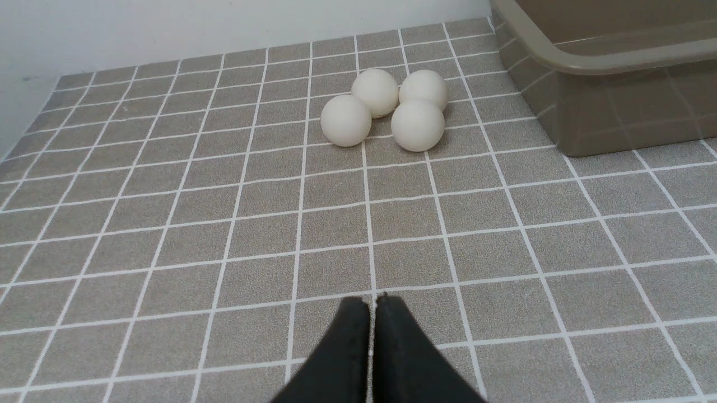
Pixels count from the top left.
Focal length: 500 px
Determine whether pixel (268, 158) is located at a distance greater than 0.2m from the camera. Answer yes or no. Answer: Yes.
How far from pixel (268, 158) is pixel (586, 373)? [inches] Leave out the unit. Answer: 10.2
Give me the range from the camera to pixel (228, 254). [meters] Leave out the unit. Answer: 0.318
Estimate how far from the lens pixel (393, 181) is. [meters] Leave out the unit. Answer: 0.356
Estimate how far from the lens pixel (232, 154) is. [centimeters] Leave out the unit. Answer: 39.7
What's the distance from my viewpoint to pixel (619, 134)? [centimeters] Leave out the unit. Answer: 34.3
